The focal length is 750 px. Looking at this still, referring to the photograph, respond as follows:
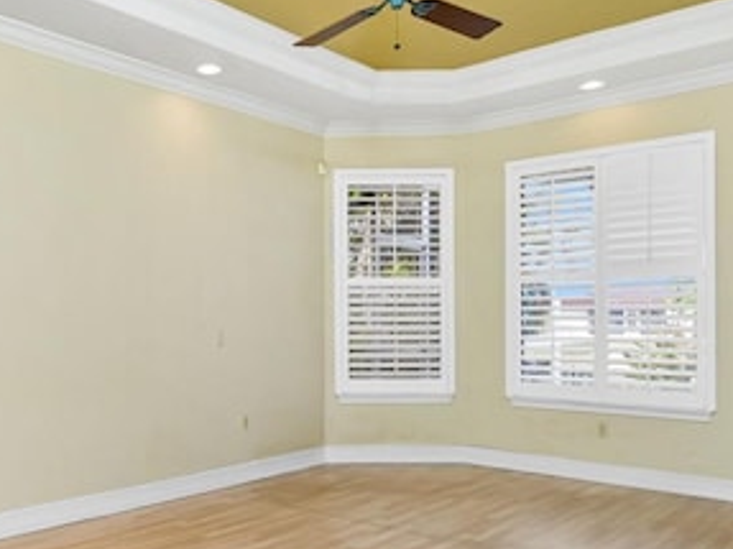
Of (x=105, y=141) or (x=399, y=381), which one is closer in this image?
(x=105, y=141)

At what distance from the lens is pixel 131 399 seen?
4.69m

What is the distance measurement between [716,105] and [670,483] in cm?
263

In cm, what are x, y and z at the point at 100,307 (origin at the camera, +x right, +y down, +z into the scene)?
(-167, 21, 452)

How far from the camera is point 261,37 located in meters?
4.93

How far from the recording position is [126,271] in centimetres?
471

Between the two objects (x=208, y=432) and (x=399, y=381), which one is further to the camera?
(x=399, y=381)

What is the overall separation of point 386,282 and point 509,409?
143cm

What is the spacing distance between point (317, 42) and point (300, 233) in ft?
8.24

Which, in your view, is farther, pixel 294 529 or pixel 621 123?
pixel 621 123

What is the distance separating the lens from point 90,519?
4322mm

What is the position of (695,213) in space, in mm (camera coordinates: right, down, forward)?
(2203, -406, 5749)

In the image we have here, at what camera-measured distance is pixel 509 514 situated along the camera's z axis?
16.1 ft

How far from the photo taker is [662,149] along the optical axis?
232 inches

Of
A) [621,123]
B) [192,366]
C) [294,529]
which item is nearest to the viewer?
[294,529]

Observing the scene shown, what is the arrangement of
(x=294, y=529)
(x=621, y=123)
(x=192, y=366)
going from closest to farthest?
(x=294, y=529)
(x=192, y=366)
(x=621, y=123)

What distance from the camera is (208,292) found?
17.5 feet

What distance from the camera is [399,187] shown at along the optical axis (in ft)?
21.8

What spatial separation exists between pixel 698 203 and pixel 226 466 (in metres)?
3.78

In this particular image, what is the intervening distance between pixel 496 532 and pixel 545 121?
3.35 metres

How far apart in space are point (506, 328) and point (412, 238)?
1.07 m

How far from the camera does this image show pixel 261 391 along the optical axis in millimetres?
5747

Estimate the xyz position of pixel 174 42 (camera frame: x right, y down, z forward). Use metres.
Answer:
(-1.17, -1.40, 4.50)
